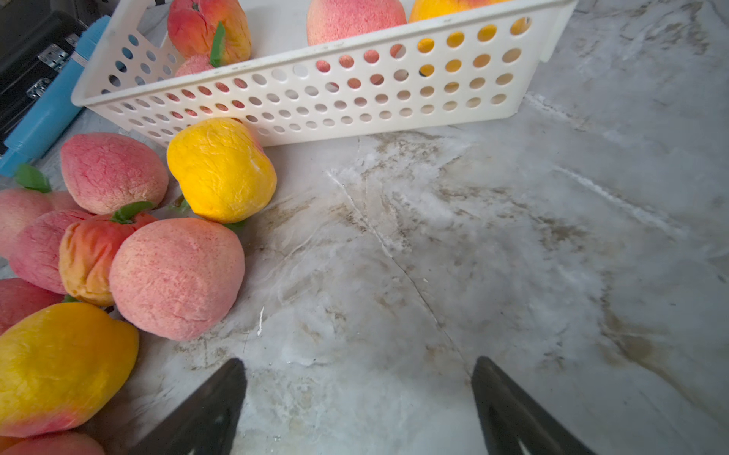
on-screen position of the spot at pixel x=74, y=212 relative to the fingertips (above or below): Above.
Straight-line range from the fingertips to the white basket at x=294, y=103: 0.16 m.
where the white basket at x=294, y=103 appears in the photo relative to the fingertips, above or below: Above.
